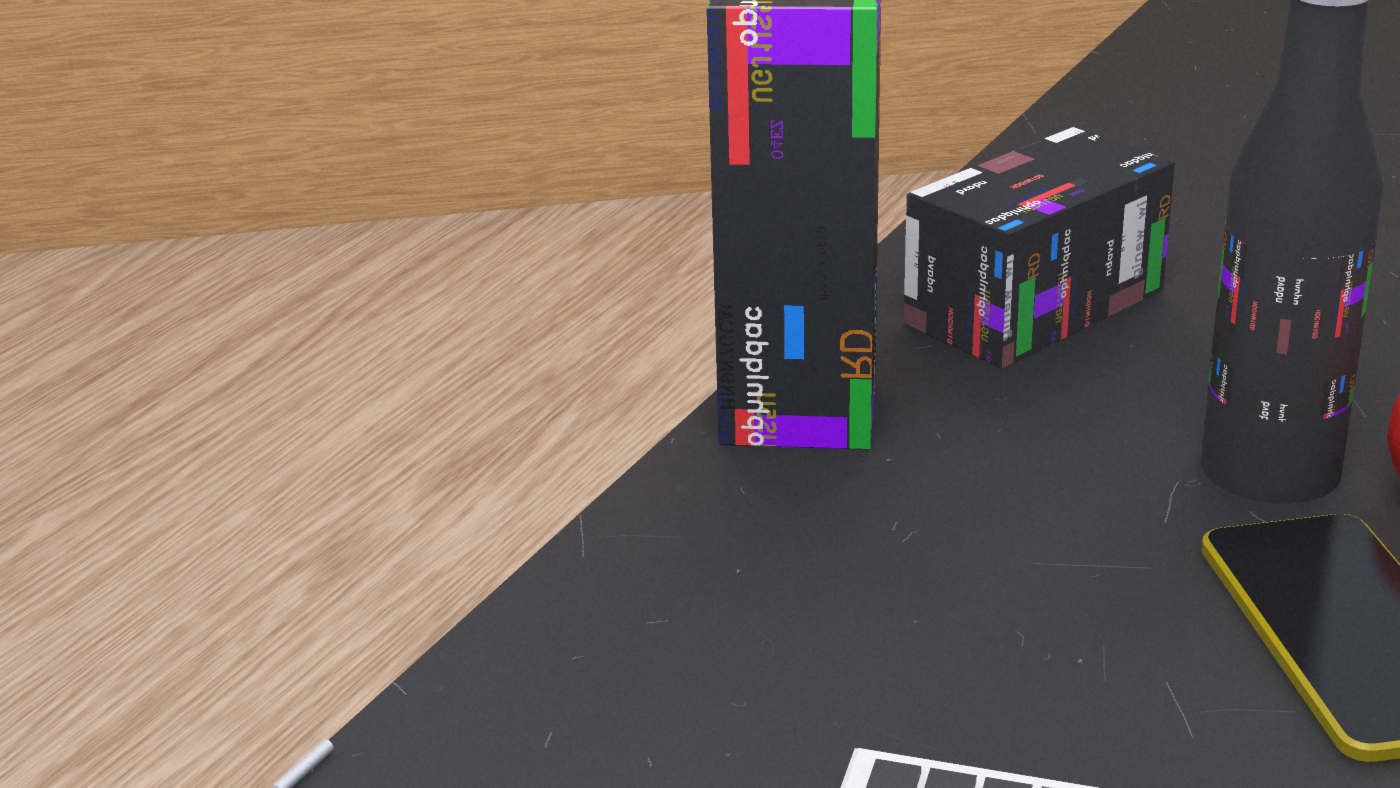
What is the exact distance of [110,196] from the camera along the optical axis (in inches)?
125.83

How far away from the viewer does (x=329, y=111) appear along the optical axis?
3.186m

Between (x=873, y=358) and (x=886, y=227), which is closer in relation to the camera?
(x=873, y=358)

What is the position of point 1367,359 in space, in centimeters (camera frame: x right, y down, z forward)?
(32.0, -1.7, 97.6)

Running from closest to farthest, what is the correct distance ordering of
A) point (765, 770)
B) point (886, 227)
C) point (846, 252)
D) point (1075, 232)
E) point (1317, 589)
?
point (765, 770), point (1317, 589), point (846, 252), point (1075, 232), point (886, 227)

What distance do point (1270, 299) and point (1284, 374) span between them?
0.034 metres

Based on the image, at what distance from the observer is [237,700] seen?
7.184 feet

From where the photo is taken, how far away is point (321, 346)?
9.536 ft

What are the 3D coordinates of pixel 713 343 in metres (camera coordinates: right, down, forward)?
(0.019, -0.071, 2.881)

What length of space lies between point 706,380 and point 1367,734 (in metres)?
2.085

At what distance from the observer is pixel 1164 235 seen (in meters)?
1.028

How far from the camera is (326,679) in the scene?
2218mm

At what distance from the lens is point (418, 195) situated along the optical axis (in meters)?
3.276

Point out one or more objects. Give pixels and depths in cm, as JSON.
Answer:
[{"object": "box", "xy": [795, 218], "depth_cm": 86.3}]

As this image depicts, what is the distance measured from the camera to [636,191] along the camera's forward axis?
333.2cm

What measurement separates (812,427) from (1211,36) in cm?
61.1

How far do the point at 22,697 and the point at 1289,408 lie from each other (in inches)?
67.20

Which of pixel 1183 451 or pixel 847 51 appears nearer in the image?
pixel 847 51
